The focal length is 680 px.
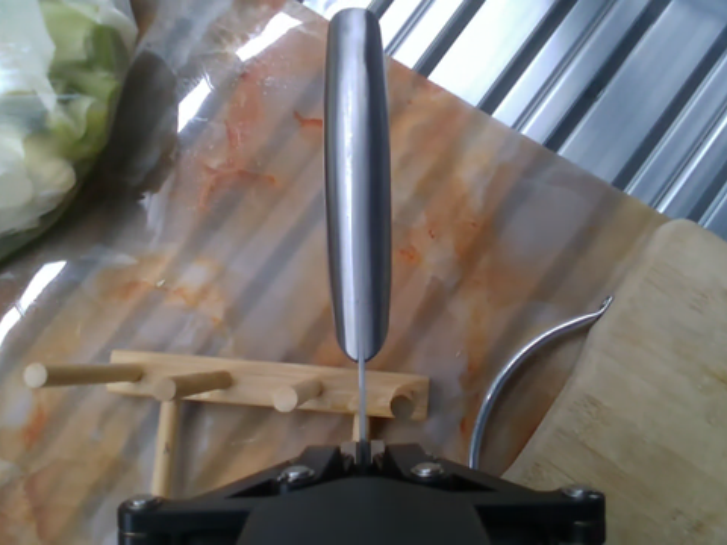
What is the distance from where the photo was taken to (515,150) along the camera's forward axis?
0.352m

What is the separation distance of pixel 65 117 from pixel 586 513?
283mm

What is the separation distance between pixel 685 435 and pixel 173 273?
260mm

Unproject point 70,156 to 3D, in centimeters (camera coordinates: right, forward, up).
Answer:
(-13.4, 31.7, 5.3)

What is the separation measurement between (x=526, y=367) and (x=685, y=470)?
83mm

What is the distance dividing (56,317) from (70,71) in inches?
4.88

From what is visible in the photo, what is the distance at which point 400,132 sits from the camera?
0.357 metres

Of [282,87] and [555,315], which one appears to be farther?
[282,87]

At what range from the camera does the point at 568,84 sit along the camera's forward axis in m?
0.356

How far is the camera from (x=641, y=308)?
0.320 metres

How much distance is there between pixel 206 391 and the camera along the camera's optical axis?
29.8 centimetres

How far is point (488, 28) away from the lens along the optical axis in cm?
36.3

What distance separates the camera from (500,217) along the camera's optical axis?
34.8 cm

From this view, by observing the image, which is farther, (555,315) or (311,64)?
(311,64)

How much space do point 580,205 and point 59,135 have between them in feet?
0.824

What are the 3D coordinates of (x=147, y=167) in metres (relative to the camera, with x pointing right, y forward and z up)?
(-0.114, 0.363, 0.056)

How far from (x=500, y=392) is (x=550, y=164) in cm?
11.9

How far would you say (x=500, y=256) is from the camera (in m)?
0.345

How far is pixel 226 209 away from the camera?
0.357m

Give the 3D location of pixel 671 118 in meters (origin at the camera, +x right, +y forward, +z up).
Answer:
(0.159, 0.350, 0.079)
